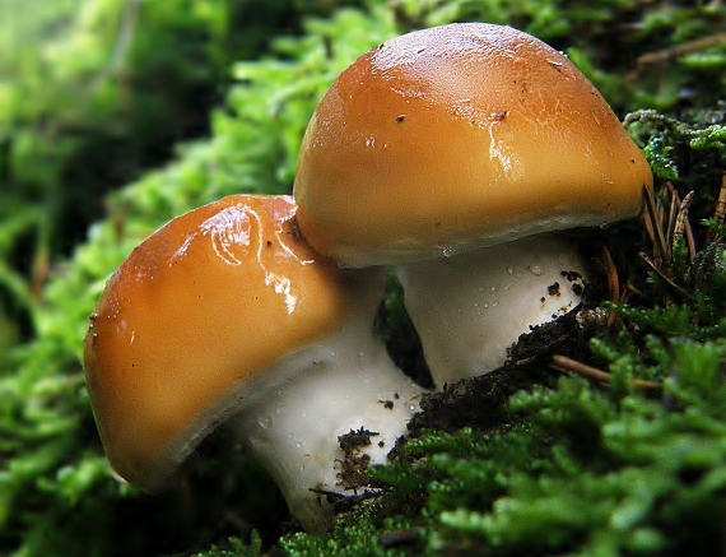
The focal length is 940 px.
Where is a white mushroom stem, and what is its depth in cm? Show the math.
Pixel: (325, 416)
Opposite edges: (277, 482), (381, 342)
Size in pixels = √((381 - 277)² + (482 - 342)²) = 174 px
Actual size ≈ 3.3 cm
Depth = focal length · actual size / size in pixels = 940 · 3.3 / 174 = 17.8 cm
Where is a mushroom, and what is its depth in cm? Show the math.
Pixel: (468, 181)
Opposite edges: (378, 46), (554, 316)
Size in pixels = √((554 - 378)² + (316 - 46)²) = 322 px
Actual size ≈ 5.3 cm
Depth = focal length · actual size / size in pixels = 940 · 5.3 / 322 = 15.5 cm
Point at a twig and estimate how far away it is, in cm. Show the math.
Pixel: (596, 372)
Opposite edges: (552, 360), (660, 389)
Size in pixels = √((660 - 552)² + (389 - 360)²) = 112 px
Actual size ≈ 1.8 cm
Depth = focal length · actual size / size in pixels = 940 · 1.8 / 112 = 15.1 cm
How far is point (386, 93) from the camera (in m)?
0.158
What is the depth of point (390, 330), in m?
0.208
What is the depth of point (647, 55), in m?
0.227
